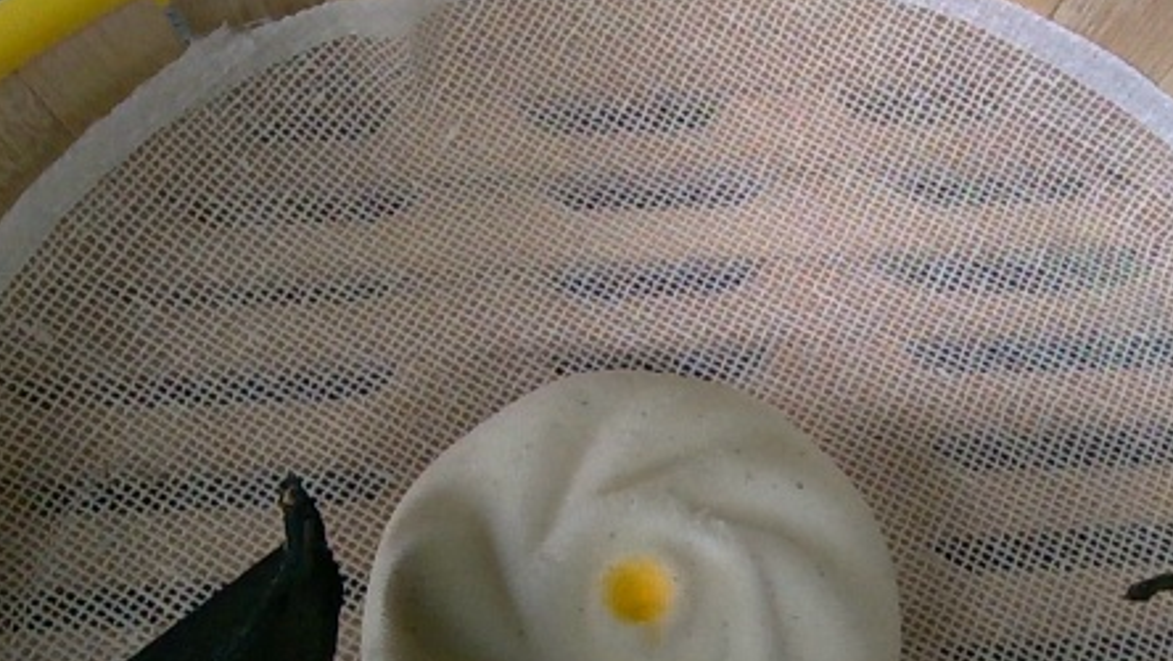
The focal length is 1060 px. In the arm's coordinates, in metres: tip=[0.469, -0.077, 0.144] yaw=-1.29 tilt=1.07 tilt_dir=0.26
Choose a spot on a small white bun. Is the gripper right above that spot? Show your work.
Small white bun: at (632, 606)
Where the gripper would land: (768, 568)
Gap right in the picture: about -0.013 m
Gap up in the picture: about -0.006 m
Picture right, in the arm's axes = (cos(yaw), sin(yaw)) = (cos(-1.29), sin(-1.29)) = (0.277, -0.961)
Picture up, in the arm's axes = (-sin(yaw), cos(yaw)) = (0.961, 0.277)
Move = gap right * picture right + gap up * picture up = -0.013 * (0.277, -0.961) + (-0.006) * (0.961, 0.277) = (-0.009, 0.011) m
Target = tip + move = (0.469, -0.077) + (-0.009, 0.011) = (0.460, -0.066) m
Length of the move = sqrt((-0.009)^2 + 0.011^2) = 0.014 m
Lined up (within 0.02 m)? 0.014 < 0.02, so yes
